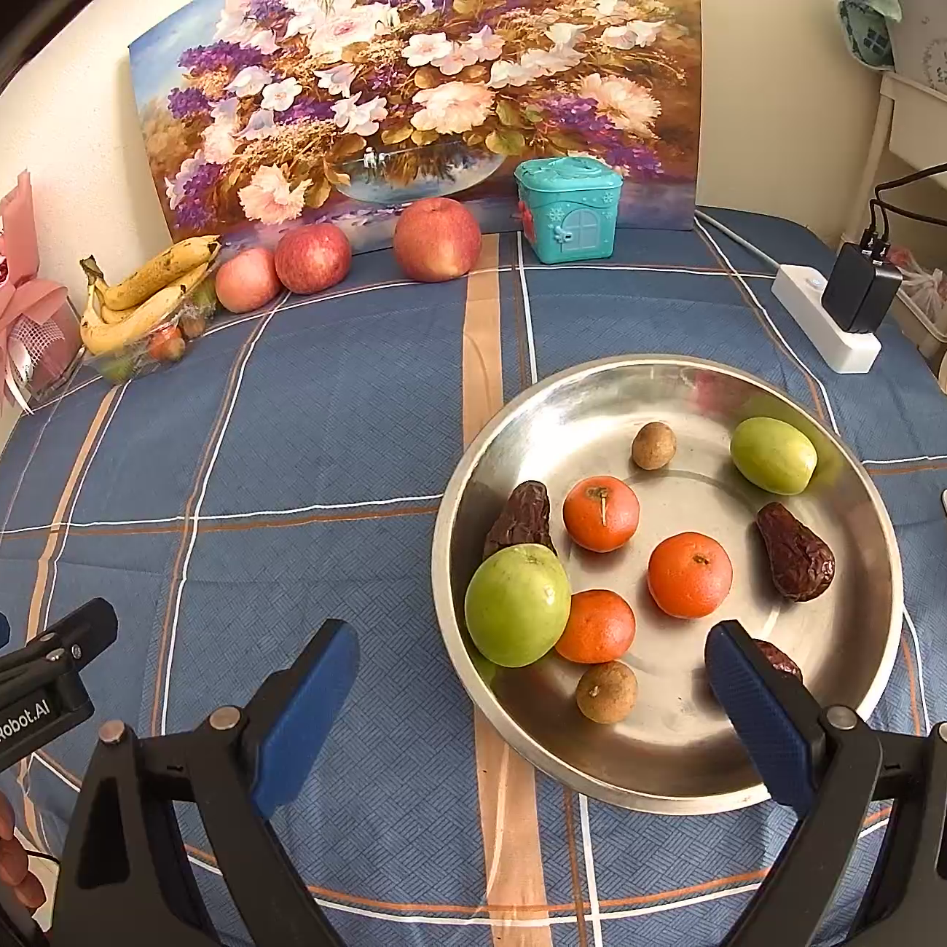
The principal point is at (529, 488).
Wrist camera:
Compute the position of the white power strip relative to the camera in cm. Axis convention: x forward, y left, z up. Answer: [27.0, -25.0, 11.5]
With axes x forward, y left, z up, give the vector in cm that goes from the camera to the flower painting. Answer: [29.9, 10.7, 35.6]
